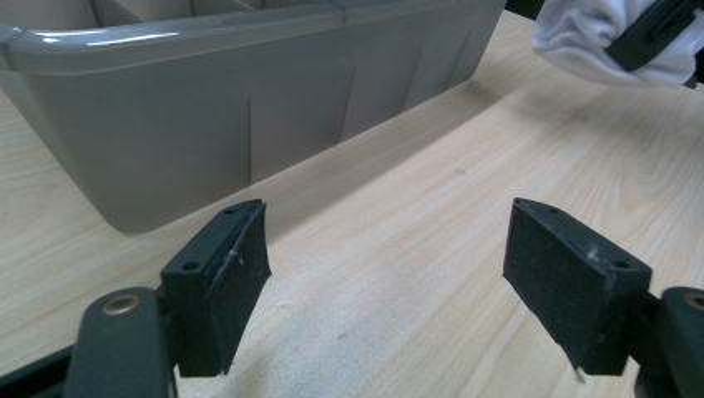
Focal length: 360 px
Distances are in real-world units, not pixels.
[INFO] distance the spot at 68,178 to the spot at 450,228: 0.174 metres
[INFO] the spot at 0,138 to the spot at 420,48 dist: 0.214 metres
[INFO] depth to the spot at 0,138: 0.167 metres
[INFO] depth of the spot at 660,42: 0.211 metres
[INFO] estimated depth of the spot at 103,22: 0.197 metres
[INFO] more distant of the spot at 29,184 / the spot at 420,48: The spot at 420,48
